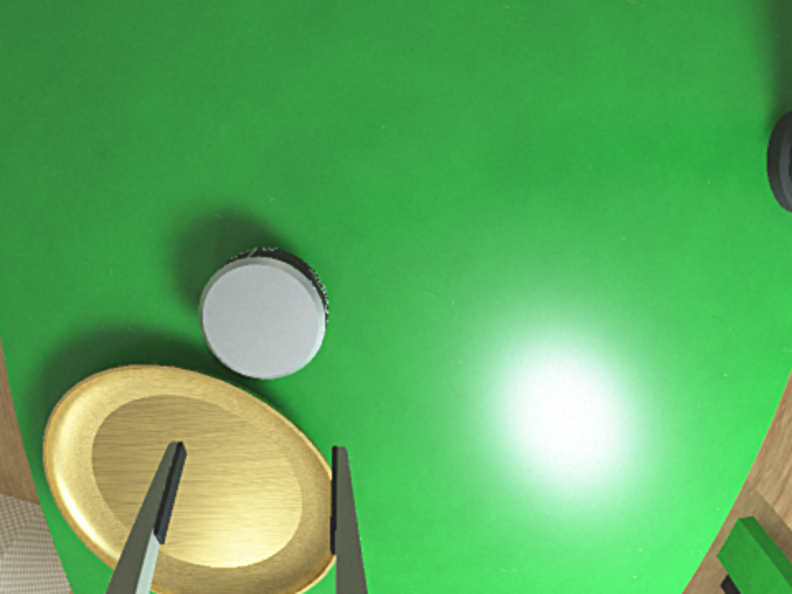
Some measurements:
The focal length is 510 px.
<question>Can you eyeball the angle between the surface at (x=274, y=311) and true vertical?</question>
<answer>90°</answer>
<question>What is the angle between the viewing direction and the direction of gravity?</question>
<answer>18°</answer>
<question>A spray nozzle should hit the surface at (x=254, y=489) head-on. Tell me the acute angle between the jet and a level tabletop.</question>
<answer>90°</answer>
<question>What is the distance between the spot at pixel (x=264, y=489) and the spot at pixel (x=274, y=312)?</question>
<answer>18 cm</answer>
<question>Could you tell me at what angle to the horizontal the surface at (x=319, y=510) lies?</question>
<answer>22°</answer>
